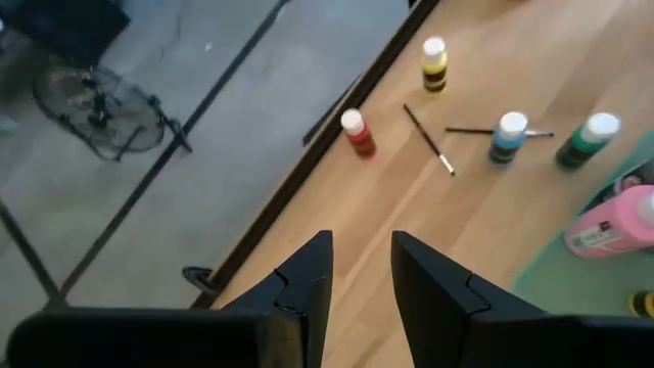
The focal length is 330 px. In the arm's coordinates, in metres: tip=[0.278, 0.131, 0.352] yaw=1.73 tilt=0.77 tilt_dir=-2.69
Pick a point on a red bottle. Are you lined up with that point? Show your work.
Red bottle: pixel (355, 127)
Going straight down, the gripper lands at: (414, 299)
Offset right in the picture ≈ -0.051 m
Offset up in the picture ≈ 0.211 m
Picture right, in the arm's axes = (cos(yaw), sin(yaw)) = (cos(1.73), sin(1.73)) = (-0.159, 0.987)
Picture up, in the arm's axes = (-sin(yaw), cos(yaw)) = (-0.987, -0.159)
Move = offset right × picture right + offset up × picture up = -0.051 × (-0.159, 0.987) + 0.211 × (-0.987, -0.159) = (-0.200, -0.084) m
Goal = tip + move = (0.278, 0.131) + (-0.200, -0.084) = (0.078, 0.047) m
Length of the move = √((-0.200)² + (-0.084)²) = 0.217 m
Lined up (within 0.02 m)? 0.217 ≥ 0.02, so no
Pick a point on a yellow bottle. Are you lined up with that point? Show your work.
Yellow bottle: pixel (434, 54)
Going straight down, the gripper lands at: (414, 299)
Offset right in the picture ≈ 0.060 m
Offset up in the picture ≈ 0.297 m
Picture right, in the arm's axes = (cos(yaw), sin(yaw)) = (cos(1.73), sin(1.73)) = (-0.159, 0.987)
Picture up, in the arm's axes = (-sin(yaw), cos(yaw)) = (-0.987, -0.159)
Move = offset right × picture right + offset up × picture up = 0.060 × (-0.159, 0.987) + 0.297 × (-0.987, -0.159) = (-0.303, 0.012) m
Goal = tip + move = (0.278, 0.131) + (-0.303, 0.012) = (-0.025, 0.143) m
Length of the move = √((-0.303)² + 0.012²) = 0.303 m
Lined up (within 0.02 m)? 0.303 ≥ 0.02, so no
